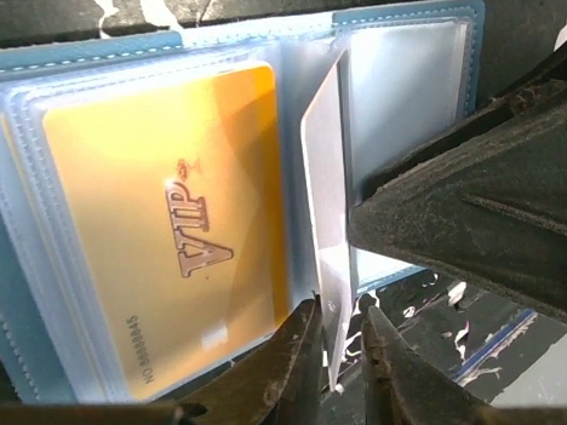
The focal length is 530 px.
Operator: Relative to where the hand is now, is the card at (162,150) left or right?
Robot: Left, no doubt.
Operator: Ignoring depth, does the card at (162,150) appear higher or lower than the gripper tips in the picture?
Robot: The card at (162,150) is higher in the picture.
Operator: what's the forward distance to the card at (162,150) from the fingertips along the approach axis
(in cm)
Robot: 1.3 centimeters along the approach axis.
